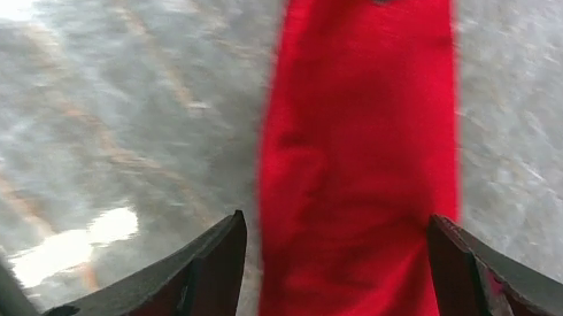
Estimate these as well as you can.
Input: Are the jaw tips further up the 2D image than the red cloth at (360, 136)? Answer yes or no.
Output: No
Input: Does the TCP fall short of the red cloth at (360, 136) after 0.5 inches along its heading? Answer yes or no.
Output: Yes
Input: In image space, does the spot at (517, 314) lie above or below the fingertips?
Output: Below
